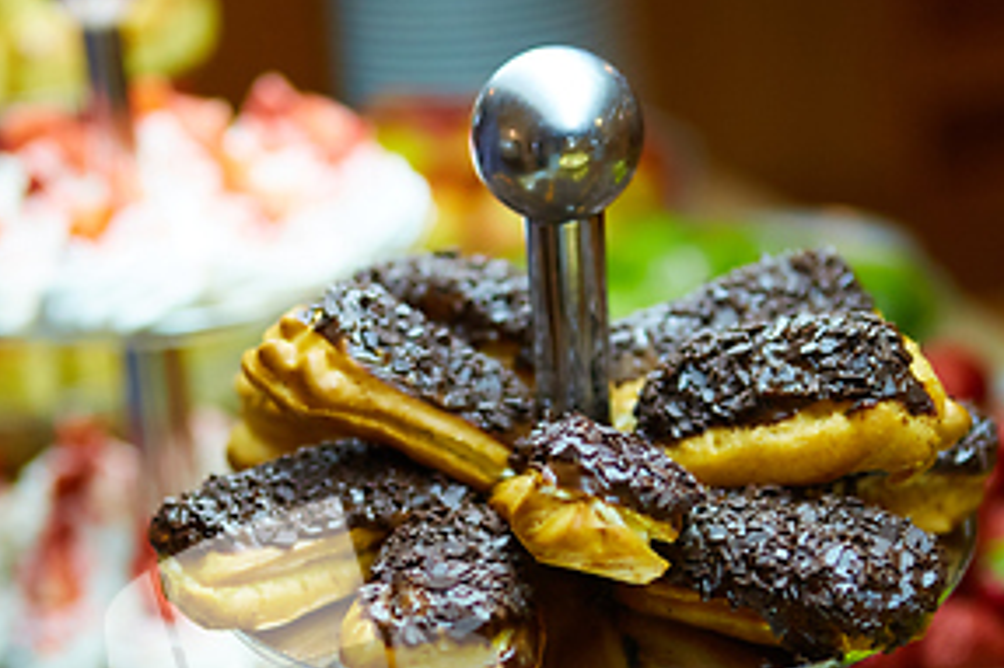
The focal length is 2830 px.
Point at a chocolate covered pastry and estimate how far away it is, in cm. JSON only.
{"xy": [799, 571], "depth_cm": 67.9}
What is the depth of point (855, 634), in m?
0.677
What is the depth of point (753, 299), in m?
0.770
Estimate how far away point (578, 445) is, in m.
0.676
